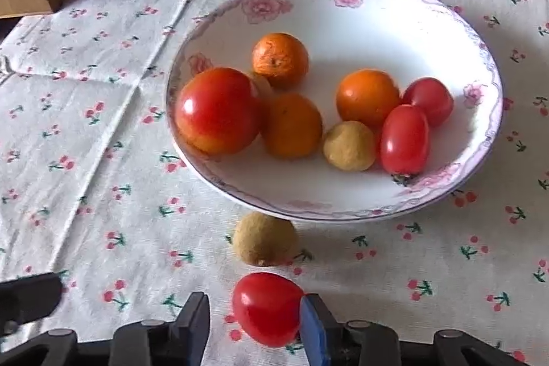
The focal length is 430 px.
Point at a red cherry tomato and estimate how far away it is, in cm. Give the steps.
Pixel: (264, 299)
Edges: (260, 343), (270, 273)
Apparent size = √((270 − 260)² + (343 − 273)²) = 71 px
Actual size ≈ 2.7 cm
Depth = focal length × actual size ÷ apparent size = 430 × 2.7 ÷ 71 = 16.4 cm
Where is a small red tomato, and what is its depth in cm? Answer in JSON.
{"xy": [428, 93], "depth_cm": 19.8}
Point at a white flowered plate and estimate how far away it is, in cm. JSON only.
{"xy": [352, 21], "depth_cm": 25.9}
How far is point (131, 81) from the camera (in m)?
0.280
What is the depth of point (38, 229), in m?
0.235
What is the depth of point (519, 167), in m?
0.205
